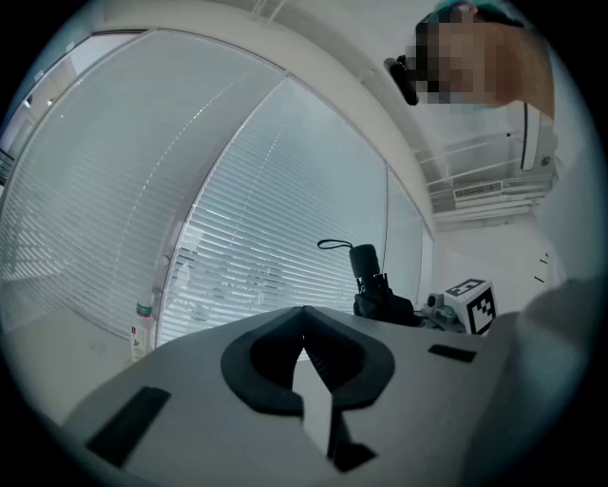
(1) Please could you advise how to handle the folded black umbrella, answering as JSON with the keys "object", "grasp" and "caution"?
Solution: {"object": "folded black umbrella", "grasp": "hold it firmly around the handle", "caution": "avoid snagging the wrist strap or pressing any release button"}
(2) What's the range from the camera to the umbrella near [374, 284]?
Solution: about 19.3 centimeters
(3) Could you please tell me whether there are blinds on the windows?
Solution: Yes, there are blinds on the windows.
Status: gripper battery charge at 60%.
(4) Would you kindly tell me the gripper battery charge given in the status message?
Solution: The gripper battery charge is 60%.
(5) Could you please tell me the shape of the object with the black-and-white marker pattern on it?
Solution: It is shaped like a cube.
